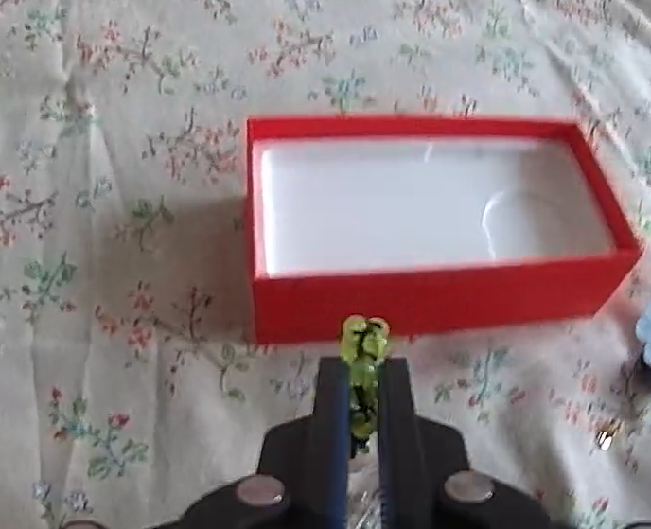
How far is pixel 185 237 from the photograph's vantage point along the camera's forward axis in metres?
0.294

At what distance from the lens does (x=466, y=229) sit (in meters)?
0.266

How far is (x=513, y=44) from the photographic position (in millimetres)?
400

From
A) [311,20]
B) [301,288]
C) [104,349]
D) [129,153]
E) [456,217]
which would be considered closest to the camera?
[301,288]

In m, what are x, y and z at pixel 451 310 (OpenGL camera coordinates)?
(0.056, -0.021, -0.255)

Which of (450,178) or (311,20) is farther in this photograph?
(311,20)

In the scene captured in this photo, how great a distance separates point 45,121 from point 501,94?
29.6cm

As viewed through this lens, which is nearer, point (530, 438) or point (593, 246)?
point (530, 438)

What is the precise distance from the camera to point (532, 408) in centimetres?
24.8

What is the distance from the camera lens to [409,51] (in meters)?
0.385

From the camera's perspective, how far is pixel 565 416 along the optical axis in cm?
24.5

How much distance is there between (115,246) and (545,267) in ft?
0.678

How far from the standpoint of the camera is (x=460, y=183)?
0.280m

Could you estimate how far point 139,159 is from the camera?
1.023ft

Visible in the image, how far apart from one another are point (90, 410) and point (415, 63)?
295 millimetres

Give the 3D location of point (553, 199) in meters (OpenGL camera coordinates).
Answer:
(0.116, 0.033, -0.279)

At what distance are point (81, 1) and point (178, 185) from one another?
0.173m

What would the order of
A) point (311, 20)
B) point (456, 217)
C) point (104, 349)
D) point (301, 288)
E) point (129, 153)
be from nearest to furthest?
point (301, 288) → point (104, 349) → point (456, 217) → point (129, 153) → point (311, 20)

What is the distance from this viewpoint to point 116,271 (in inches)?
10.89

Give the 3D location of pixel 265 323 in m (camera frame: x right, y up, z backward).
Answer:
(-0.026, -0.025, -0.247)

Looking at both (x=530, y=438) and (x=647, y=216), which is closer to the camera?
(x=530, y=438)

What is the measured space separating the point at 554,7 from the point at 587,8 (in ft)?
0.112

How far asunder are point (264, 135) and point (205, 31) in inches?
5.43
